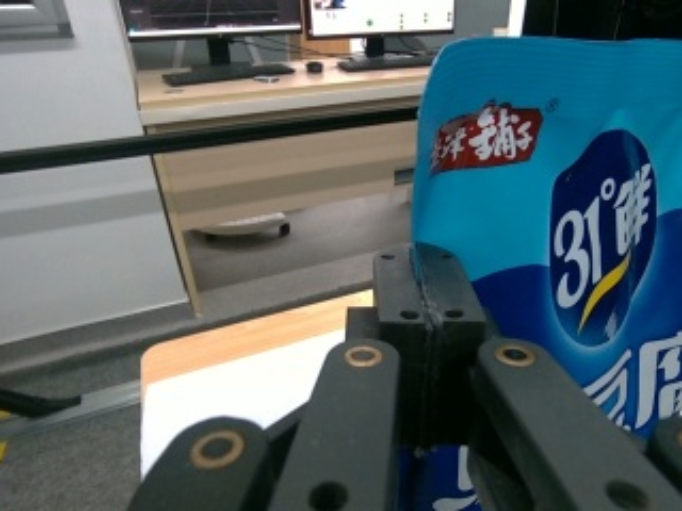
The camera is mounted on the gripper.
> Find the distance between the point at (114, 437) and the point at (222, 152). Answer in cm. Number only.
85
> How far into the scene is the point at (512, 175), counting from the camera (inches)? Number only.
5
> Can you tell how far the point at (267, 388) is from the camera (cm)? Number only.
50
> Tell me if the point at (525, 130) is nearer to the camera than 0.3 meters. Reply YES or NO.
YES
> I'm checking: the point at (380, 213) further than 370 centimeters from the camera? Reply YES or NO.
NO
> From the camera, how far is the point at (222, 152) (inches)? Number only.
57
